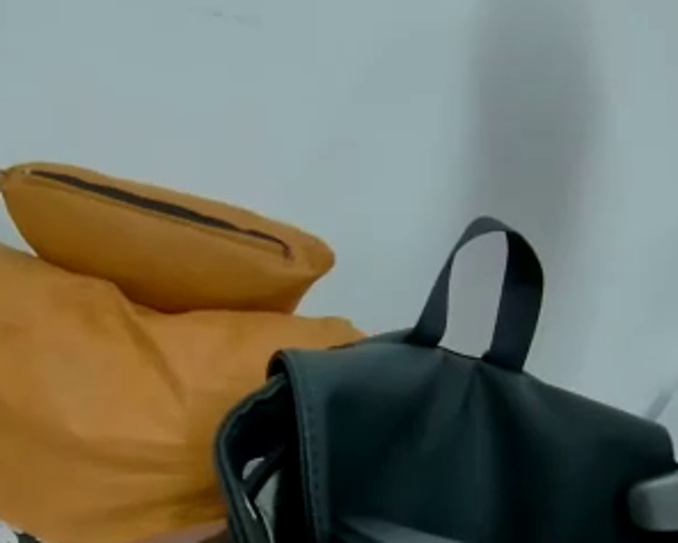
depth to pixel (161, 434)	24.7 centimetres
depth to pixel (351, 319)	54.1 centimetres
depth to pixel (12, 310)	25.6 centimetres
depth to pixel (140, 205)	32.4 centimetres
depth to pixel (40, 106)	38.0 centimetres
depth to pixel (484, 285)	56.3 centimetres
